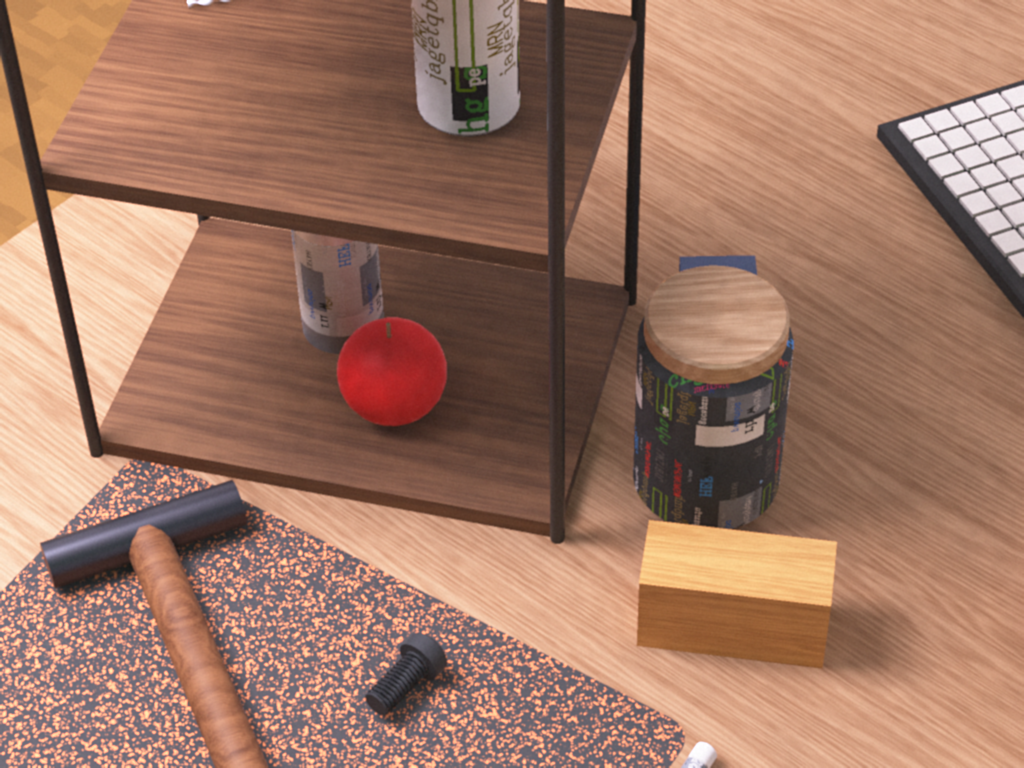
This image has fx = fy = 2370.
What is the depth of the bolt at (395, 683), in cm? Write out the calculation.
True size: about 4.8 cm
Edge pixels: (371, 708), (436, 643)
Size in the image = sqrt((436 - 371)^2 + (708 - 643)^2) = 92 px
Depth = focal length * true size / size in the image = 2370 * 4.8 / 92 = 123.7 cm
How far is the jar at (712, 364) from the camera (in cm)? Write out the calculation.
True size: about 14.6 cm
Edge pixels: (696, 525), (723, 266)
Size in the image = sqrt((723 - 696)^2 + (525 - 266)^2) = 260 px
Depth = focal length * true size / size in the image = 2370 * 14.6 / 260 = 133.1 cm
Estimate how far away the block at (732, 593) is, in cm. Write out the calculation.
True size: about 9.9 cm
Edge pixels: (639, 582), (830, 605)
Size in the image = sqrt((830 - 639)^2 + (605 - 582)^2) = 192 px
Depth = focal length * true size / size in the image = 2370 * 9.9 / 192 = 122.2 cm
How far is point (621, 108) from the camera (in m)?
1.55
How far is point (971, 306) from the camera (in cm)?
142.7
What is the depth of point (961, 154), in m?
1.49
